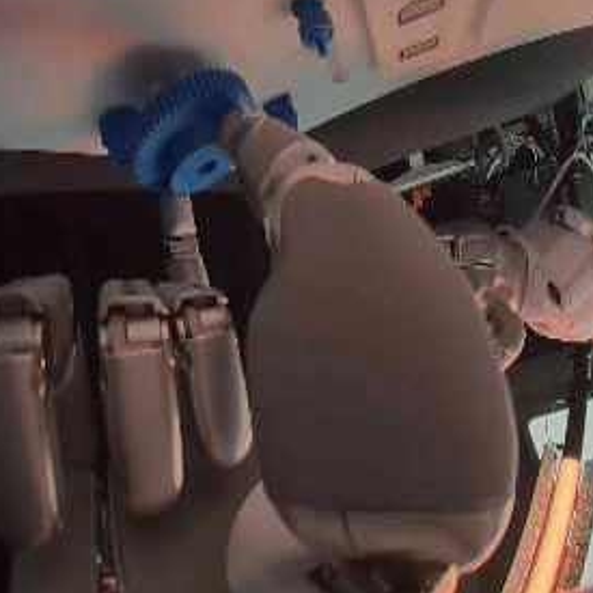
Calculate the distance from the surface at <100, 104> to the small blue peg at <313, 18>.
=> I'd say 3.9 inches.
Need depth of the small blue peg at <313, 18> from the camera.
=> Estimated at 3.5 inches.
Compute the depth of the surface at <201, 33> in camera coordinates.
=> It's 3.5 inches away.
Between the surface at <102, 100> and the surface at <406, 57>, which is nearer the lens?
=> I'd say the surface at <102, 100>.
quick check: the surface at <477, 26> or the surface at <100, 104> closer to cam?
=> The surface at <100, 104>, I think.
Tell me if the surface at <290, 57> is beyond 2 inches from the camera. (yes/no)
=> Yes
